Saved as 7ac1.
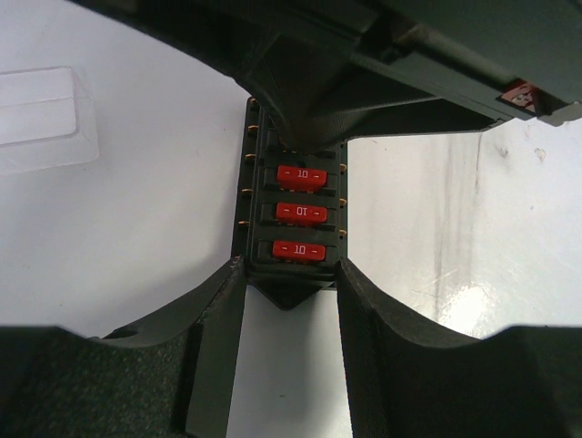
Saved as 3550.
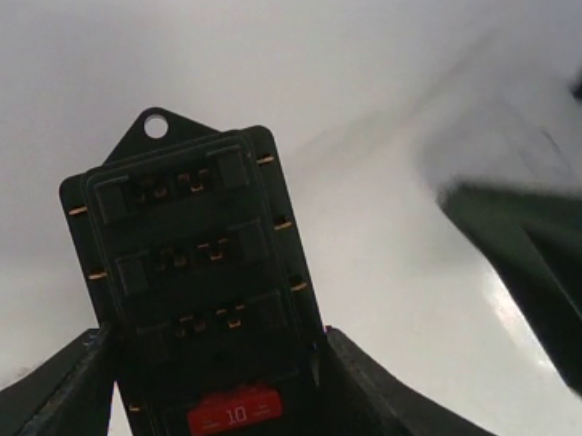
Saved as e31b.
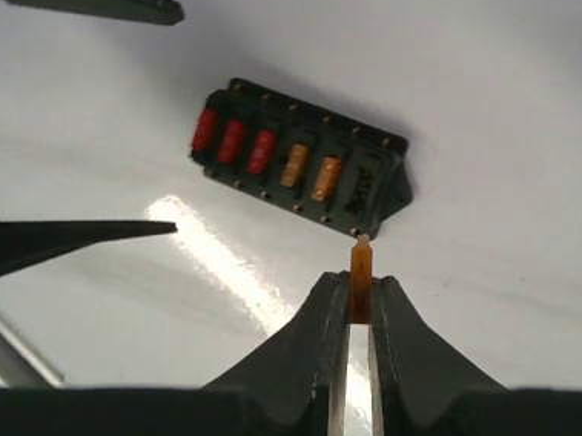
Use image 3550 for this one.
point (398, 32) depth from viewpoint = 24 centimetres
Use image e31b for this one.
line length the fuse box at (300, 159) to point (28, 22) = 20 centimetres
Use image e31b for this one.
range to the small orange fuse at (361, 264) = 15 centimetres
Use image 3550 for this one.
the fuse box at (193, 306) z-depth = 14 centimetres
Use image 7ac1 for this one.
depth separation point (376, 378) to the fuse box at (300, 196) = 7 centimetres
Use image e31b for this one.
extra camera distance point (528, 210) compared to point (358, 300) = 14 centimetres
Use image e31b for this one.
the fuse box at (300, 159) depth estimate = 26 centimetres
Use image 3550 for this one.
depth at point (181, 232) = 14 centimetres
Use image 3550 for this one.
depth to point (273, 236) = 14 centimetres
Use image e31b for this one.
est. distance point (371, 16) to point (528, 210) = 12 centimetres
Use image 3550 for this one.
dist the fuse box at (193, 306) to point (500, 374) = 16 centimetres
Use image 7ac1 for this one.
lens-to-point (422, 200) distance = 19 centimetres
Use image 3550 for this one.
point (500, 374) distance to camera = 25 centimetres
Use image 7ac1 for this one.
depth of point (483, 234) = 18 centimetres
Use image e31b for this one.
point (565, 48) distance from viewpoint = 25 centimetres
